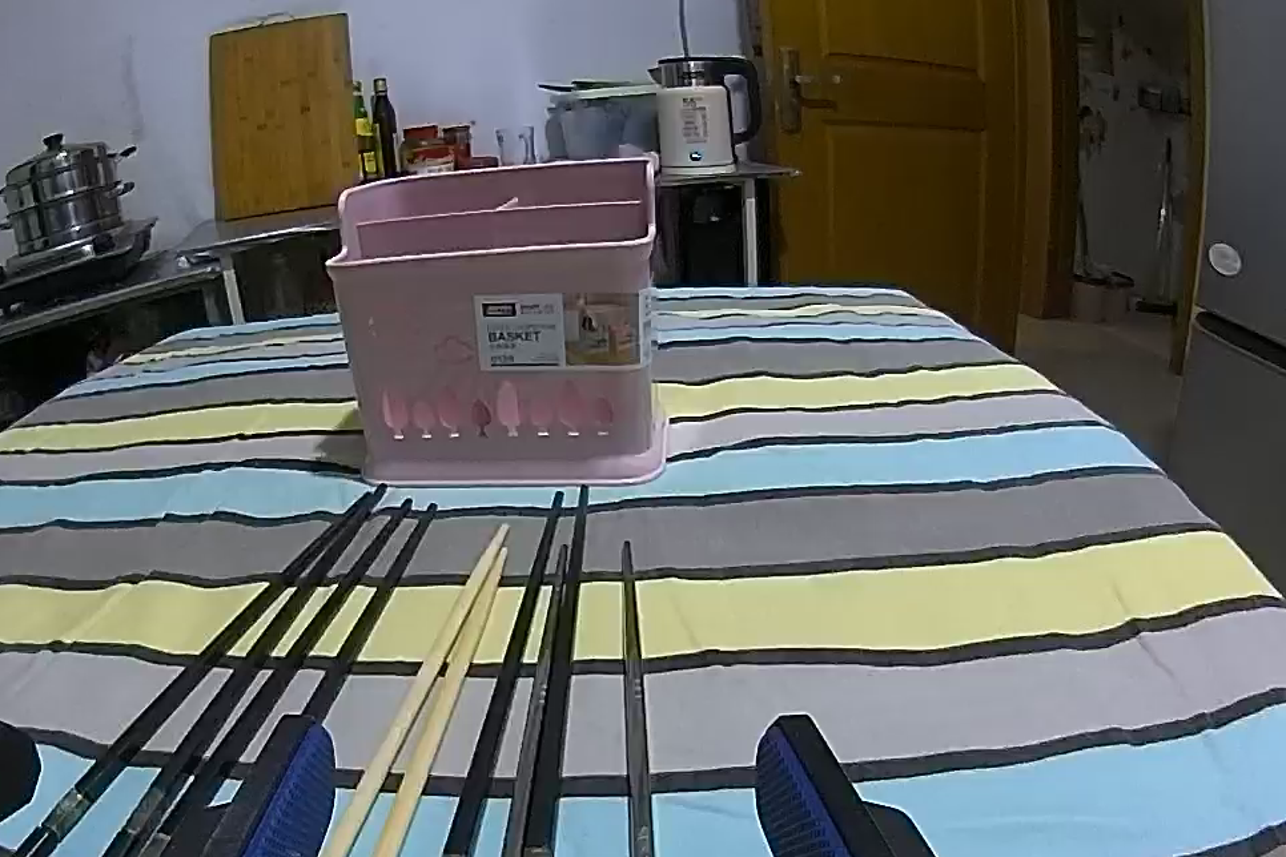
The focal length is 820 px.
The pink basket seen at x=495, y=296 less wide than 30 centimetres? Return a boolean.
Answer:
True
